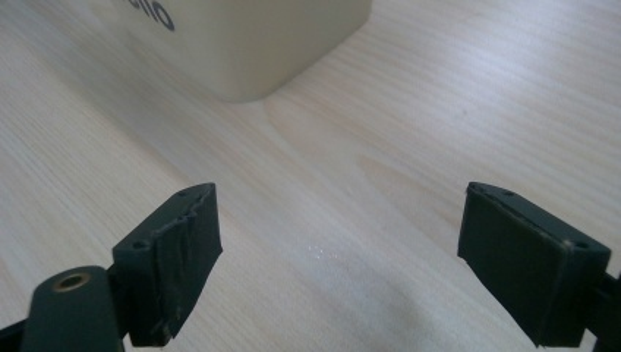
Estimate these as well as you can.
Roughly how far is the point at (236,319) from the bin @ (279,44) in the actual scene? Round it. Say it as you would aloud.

fourteen centimetres

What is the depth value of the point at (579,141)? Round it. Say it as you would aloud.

seventeen centimetres

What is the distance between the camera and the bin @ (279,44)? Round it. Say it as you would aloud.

seventeen centimetres

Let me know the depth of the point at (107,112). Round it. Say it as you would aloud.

nineteen centimetres

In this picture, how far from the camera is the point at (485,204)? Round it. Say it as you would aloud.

eight centimetres

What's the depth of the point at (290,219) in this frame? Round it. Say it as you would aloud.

fifteen centimetres

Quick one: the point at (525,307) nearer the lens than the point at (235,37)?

yes

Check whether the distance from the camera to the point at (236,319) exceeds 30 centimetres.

no

